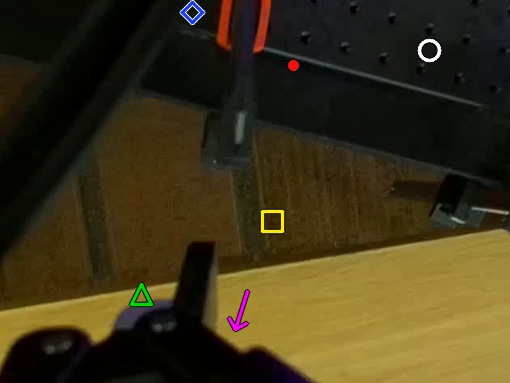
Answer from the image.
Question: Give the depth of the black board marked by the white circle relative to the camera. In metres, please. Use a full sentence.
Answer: The black board marked by the white circle is at a depth of 0.386 m.

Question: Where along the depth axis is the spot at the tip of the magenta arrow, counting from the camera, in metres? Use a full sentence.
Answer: By my estimate, the spot at the tip of the magenta arrow is 0.471 m from the camera.

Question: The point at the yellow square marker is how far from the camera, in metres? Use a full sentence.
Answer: Seen from the camera, the point at the yellow square marker lies at a depth of 1.330 m.

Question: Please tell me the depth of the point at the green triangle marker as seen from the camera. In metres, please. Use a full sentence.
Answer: The z-distance from the camera to the point at the green triangle marker is 0.461 m.

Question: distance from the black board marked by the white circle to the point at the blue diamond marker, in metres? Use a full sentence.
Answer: The vector from the black board marked by the white circle to the point at the blue diamond marker has a length of 0.153 m.

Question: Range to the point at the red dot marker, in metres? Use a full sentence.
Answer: The distance between the camera and the point at the red dot marker comes out to 0.386 m.

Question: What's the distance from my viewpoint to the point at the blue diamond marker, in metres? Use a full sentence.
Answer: The point at the blue diamond marker has a depth from the camera of 0.369 m.

